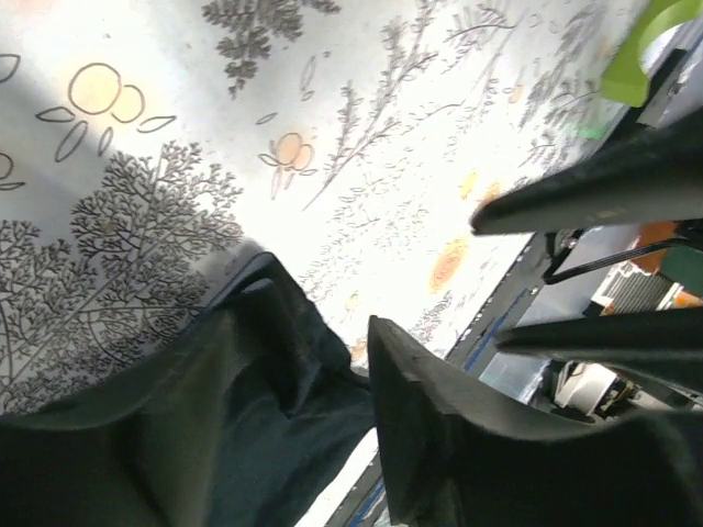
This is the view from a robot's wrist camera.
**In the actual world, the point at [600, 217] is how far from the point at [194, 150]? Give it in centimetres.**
10.2 centimetres.

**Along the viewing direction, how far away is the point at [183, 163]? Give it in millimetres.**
117 millimetres.

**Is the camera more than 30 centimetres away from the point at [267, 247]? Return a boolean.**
False

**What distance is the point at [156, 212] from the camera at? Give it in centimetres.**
11.7 centimetres.

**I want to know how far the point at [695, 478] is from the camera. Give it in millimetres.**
33 millimetres.

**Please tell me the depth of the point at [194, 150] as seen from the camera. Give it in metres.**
0.118 metres.

